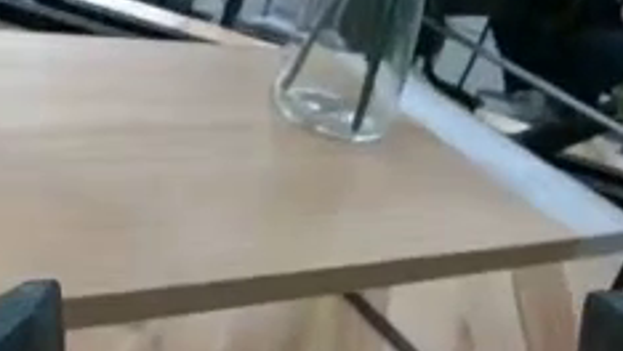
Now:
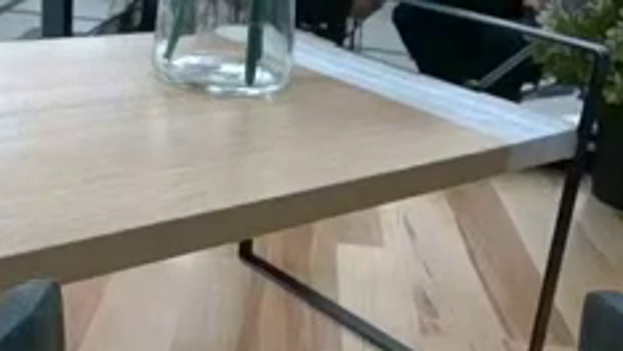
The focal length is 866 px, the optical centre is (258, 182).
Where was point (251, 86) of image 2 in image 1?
[357, 133]
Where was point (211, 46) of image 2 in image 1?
[327, 76]
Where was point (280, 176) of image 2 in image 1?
[371, 240]
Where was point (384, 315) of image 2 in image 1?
[426, 337]
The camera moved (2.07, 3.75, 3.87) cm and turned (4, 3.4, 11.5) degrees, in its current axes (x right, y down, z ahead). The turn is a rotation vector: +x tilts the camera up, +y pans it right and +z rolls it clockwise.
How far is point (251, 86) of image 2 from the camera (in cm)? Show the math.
Match in image 1: (357, 133)
Lens distortion: small
Corrected for the turn = (357, 133) rotated by (-4, -3.4, -11.5) degrees = (300, 180)
Shift in y = 180 − 86 = 94 px
Pixels from centre = 180 − 182 = -2 px
Depth = (focal length × move down − pixels from centre × move ahead) / shift = (866 × 3.75 − (-2) × 3.87) / 94 = (3247.5 − (-7.74)) / 94 = 3255.24 / 94 = 34.6 cm
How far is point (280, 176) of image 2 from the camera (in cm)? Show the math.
Match in image 1: (371, 240)
Lens distortion: small
Corrected for the turn = (371, 240) rotated by (-4, -3.4, -11.5) degrees = (335, 282)
Shift in y = 282 − 176 = 106 px
Pixels from centre = 282 − 182 = 100 px
Depth = (focal length × move down − pixels from centre × move ahead) / shift = (866 × 3.75 − 100 × 3.87) / 106 = (3247.5 − 387) / 106 = 2860.5 / 106 = 27.0 cm
